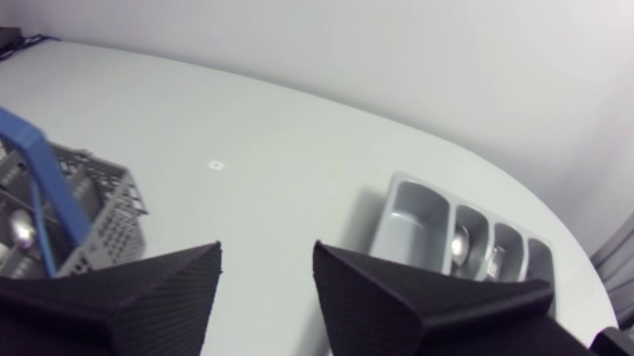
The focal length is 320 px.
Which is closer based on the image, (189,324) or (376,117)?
(189,324)

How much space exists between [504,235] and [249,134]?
16.17 inches

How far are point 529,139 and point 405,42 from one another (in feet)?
1.135

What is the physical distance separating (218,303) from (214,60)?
523 mm

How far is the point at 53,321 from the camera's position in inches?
1.30

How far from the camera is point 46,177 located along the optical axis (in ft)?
0.427

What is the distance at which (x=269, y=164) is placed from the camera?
1.459 feet

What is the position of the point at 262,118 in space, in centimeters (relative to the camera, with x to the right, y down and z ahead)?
(-9.1, -10.0, 52.0)

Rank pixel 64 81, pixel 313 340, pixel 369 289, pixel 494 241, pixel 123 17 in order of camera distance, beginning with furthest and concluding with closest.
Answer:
pixel 123 17 > pixel 64 81 > pixel 494 241 > pixel 313 340 > pixel 369 289

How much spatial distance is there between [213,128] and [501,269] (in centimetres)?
48.2

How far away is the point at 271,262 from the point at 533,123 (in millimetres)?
588

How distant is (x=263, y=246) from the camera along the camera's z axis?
346 millimetres

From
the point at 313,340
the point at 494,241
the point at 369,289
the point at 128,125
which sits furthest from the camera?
the point at 128,125

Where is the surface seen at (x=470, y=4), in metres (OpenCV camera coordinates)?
(0.278, -0.291, 0.442)

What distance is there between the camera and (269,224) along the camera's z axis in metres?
0.371

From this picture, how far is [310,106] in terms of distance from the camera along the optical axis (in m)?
0.580

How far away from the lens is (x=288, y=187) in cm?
42.1

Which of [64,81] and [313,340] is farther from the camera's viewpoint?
[64,81]

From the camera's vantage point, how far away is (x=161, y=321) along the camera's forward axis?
0.193 feet

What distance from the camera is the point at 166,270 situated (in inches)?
2.64

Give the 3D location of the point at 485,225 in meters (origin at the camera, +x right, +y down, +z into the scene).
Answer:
(0.225, 0.064, 0.373)

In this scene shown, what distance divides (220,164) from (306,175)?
121 millimetres
